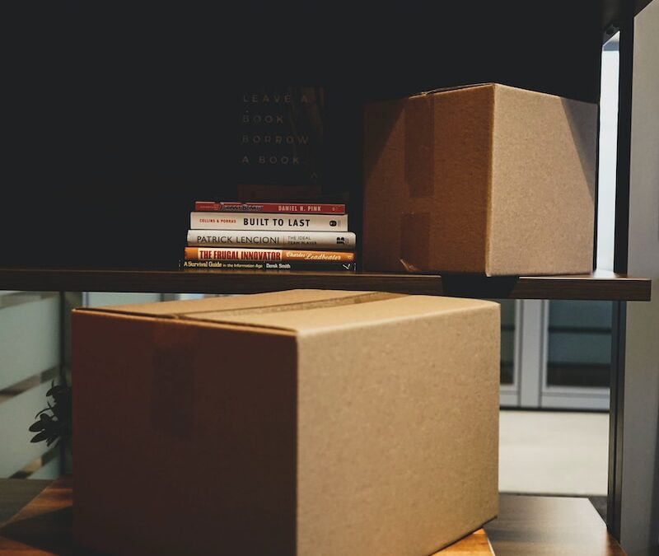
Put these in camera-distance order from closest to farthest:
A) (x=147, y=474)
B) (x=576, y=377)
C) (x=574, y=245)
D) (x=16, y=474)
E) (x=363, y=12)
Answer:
(x=147, y=474)
(x=574, y=245)
(x=363, y=12)
(x=16, y=474)
(x=576, y=377)

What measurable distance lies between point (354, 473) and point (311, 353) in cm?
15

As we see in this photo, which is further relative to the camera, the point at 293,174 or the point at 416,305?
the point at 293,174

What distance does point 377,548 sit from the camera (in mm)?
747

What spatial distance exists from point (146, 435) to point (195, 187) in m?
0.64

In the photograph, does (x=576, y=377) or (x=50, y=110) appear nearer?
(x=50, y=110)

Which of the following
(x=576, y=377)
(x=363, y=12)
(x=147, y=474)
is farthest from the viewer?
(x=576, y=377)

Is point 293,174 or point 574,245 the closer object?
point 574,245

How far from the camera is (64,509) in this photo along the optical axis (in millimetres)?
1060

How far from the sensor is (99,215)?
131cm

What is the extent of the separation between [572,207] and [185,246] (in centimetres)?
64

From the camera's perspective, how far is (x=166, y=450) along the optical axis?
760 millimetres

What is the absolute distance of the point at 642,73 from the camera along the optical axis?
52.9 inches

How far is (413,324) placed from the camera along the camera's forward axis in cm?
77

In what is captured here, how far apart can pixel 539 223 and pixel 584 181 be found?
0.12 metres

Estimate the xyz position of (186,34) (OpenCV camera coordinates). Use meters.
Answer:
(-0.27, -0.45, 1.30)

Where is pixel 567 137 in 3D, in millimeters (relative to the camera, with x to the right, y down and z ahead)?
(355, -209, 1036)

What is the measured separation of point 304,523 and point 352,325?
195mm

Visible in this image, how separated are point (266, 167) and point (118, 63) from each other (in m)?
0.34

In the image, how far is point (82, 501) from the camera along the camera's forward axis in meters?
0.85

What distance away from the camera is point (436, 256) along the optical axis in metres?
1.01

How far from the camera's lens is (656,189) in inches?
53.7

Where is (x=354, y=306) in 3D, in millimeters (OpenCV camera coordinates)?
(30, 34, 824)
